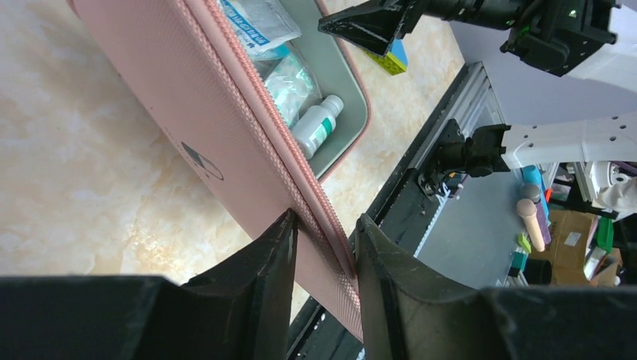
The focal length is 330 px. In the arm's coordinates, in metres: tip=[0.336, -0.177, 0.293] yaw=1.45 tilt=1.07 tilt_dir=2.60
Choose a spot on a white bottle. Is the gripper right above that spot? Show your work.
White bottle: at (315, 127)
Spot straight below the gripper: (180, 207)
Error right in the picture ≈ 0.155 m
Error up in the picture ≈ 0.105 m
Picture right, in the arm's axes = (cos(yaw), sin(yaw)) = (cos(1.45), sin(1.45)) = (0.121, 0.993)
Picture up, in the arm's axes = (-sin(yaw), cos(yaw)) = (-0.993, 0.121)
Move = error right × picture right + error up × picture up = 0.155 × (0.121, 0.993) + 0.105 × (-0.993, 0.121) = (-0.086, 0.167) m
New position = tip + move = (0.336, -0.177) + (-0.086, 0.167) = (0.250, -0.010) m
Distance to move = √((-0.086)² + 0.167²) = 0.188 m
Lined up (within 0.02 m)? 0.188 ≥ 0.02, so no
